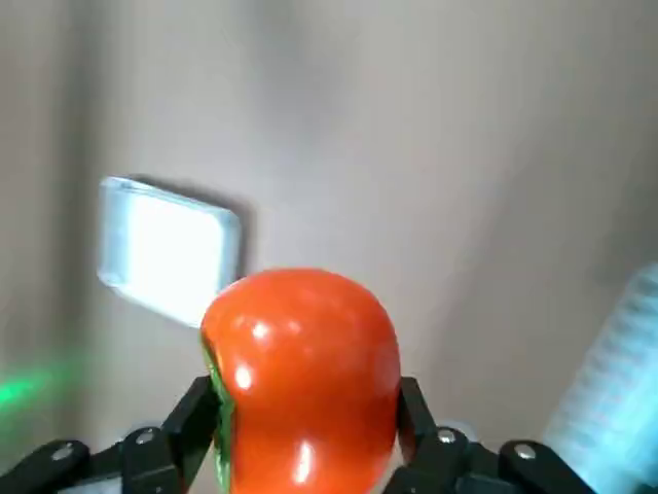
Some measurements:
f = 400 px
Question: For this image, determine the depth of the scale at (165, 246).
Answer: around 18.5 in

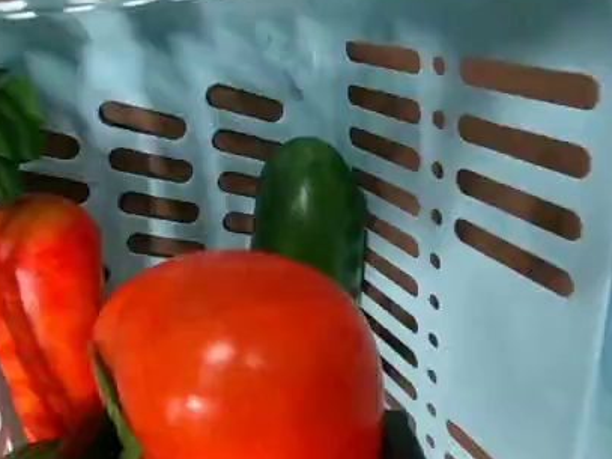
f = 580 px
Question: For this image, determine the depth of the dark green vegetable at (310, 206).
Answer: around 8.6 in

